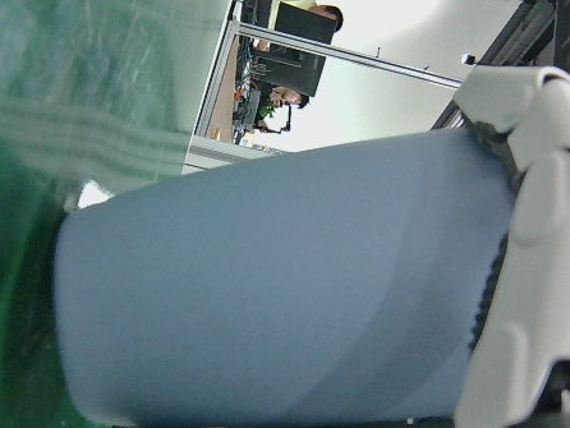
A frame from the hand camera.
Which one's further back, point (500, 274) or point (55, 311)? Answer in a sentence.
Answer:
Comparing point (55, 311) and point (500, 274), the more distant object is point (55, 311).
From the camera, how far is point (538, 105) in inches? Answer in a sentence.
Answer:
By my estimate, point (538, 105) is 6.0 inches from the camera.
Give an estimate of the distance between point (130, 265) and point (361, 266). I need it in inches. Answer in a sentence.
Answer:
The direct distance between point (130, 265) and point (361, 266) works out to 2.4 inches.
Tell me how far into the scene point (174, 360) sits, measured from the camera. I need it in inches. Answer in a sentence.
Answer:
Point (174, 360) sits 6.2 inches from the camera.
